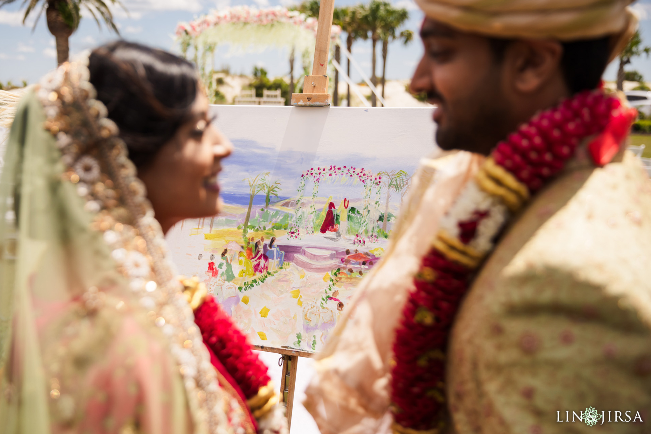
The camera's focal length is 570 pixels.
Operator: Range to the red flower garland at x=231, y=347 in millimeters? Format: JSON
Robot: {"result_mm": 812}
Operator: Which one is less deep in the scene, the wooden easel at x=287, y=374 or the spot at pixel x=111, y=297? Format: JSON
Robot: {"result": "spot at pixel x=111, y=297"}
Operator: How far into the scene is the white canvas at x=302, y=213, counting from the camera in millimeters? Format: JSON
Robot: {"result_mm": 1423}
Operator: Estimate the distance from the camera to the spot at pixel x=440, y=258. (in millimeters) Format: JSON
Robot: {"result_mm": 685}
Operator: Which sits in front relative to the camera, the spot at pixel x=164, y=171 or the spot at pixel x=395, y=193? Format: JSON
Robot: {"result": "spot at pixel x=164, y=171"}
